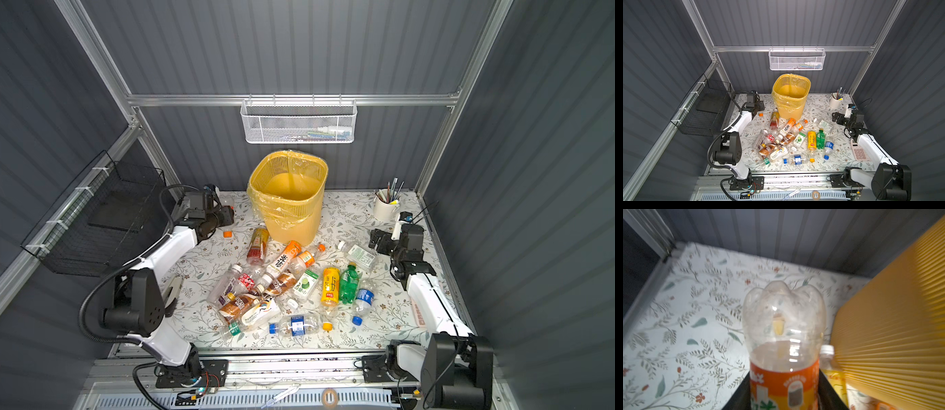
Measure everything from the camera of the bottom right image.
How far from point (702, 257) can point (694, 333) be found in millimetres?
200

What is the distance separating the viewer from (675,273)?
0.281m

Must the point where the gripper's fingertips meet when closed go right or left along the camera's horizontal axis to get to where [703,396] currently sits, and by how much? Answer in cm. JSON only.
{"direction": "left", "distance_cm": 14.6}

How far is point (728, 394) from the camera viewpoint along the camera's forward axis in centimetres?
21.2

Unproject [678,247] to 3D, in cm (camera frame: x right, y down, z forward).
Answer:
(-31.5, -17.4, 33.6)

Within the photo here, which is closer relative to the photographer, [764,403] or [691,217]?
[764,403]

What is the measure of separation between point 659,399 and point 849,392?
36.3 centimetres

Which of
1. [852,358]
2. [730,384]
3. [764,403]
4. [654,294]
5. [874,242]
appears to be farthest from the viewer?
[874,242]

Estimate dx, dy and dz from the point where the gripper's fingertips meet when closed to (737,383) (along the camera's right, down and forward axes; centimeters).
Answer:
(-9.1, 8.4, 12.6)

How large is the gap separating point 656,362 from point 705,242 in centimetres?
31.2

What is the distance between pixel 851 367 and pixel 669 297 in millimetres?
404

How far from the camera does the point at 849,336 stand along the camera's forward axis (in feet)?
0.692

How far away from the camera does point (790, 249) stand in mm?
344

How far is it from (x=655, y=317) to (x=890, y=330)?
0.414 m

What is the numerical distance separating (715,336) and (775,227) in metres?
0.286

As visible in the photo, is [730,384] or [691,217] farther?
[691,217]

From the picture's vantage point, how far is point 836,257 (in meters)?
0.359

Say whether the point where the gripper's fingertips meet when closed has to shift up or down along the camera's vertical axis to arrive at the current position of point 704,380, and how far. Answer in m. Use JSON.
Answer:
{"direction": "down", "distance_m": 0.075}

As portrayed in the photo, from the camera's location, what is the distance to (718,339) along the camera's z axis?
0.244 m

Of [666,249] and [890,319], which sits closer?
[890,319]

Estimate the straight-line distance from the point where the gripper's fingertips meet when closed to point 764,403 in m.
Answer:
0.034

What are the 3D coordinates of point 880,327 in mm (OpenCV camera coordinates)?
(128, 22, 151)

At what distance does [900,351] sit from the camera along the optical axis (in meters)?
0.121

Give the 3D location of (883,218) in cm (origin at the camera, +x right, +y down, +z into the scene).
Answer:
(22.5, -19.5, 25.7)

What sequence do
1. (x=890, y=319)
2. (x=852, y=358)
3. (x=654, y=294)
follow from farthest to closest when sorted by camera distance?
(x=654, y=294) → (x=852, y=358) → (x=890, y=319)

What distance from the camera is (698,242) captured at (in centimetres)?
34.3

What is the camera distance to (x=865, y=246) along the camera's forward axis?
0.317 metres
